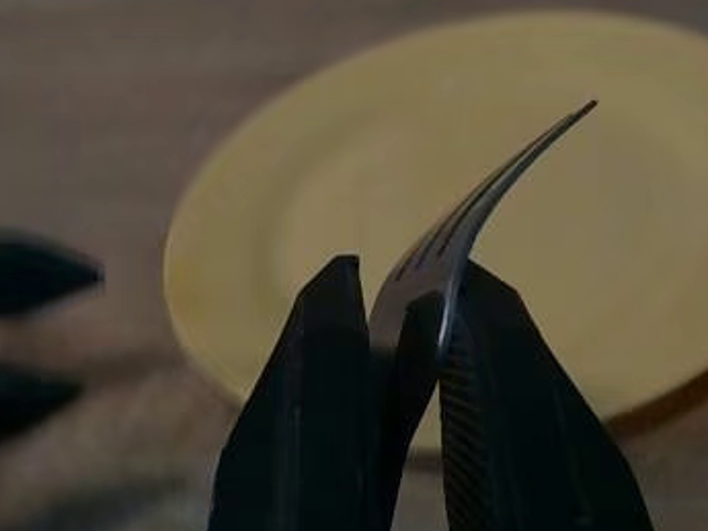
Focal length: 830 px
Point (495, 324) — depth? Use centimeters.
That's 8.6 centimetres.
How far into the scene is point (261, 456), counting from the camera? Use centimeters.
It's roughly 7.2 centimetres from the lens.
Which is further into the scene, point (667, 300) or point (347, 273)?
Point (667, 300), it's more distant.
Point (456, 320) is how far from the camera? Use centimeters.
Somewhere near 8.7 centimetres.
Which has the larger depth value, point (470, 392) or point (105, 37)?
That would be point (105, 37).
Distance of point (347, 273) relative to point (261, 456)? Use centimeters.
Around 2.8 centimetres.
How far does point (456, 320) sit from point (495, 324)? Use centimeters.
Just about 0.4 centimetres.
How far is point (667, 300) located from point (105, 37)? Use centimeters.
Best guess: 38.3 centimetres.
